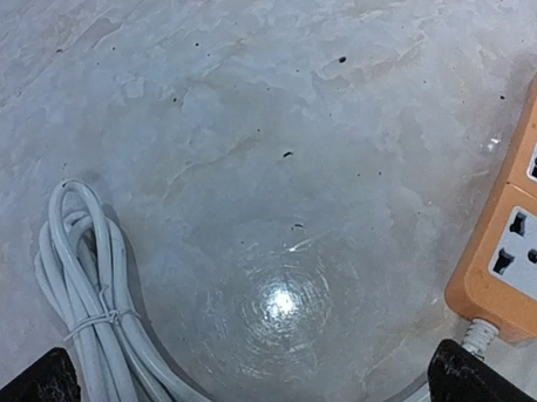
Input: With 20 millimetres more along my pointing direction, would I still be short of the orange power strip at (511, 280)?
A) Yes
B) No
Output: A
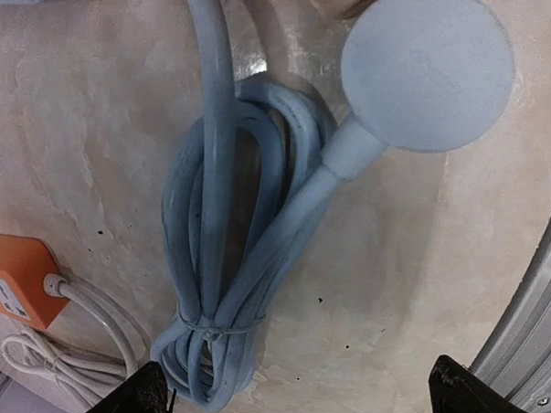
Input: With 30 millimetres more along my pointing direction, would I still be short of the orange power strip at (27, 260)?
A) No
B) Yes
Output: B
